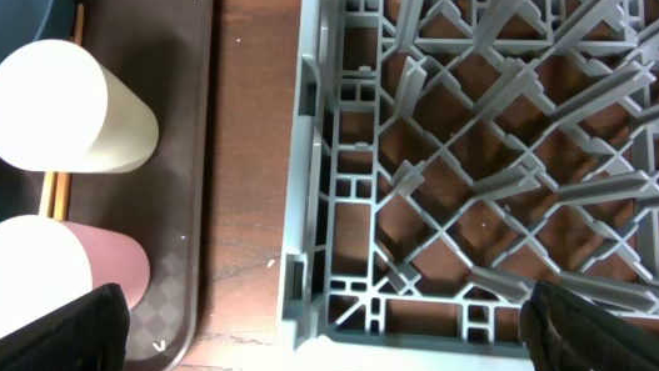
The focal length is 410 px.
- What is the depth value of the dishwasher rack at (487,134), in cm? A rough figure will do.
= 28
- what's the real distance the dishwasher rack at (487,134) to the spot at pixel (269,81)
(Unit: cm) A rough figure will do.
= 16
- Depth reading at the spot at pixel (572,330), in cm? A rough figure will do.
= 8
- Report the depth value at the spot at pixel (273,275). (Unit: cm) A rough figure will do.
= 29
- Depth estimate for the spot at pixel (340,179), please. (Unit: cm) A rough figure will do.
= 27
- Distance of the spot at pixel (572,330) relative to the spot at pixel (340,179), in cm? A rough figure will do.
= 20
